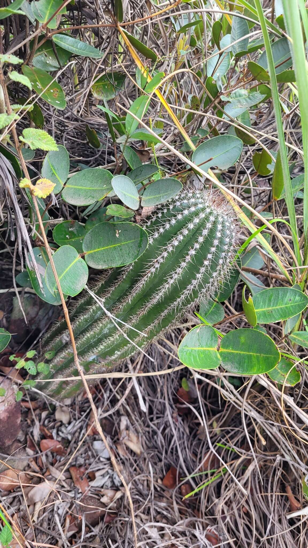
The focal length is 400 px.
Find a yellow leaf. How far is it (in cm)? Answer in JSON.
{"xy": [38, 187], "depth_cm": 40.3}
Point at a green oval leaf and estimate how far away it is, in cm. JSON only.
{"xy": [114, 244], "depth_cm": 47.4}
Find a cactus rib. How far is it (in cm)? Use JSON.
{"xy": [149, 288], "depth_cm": 50.7}
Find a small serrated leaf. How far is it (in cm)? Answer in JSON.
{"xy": [38, 139], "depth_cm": 39.6}
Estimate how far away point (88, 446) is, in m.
0.606
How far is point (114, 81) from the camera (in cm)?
57.5
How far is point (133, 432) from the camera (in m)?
0.649
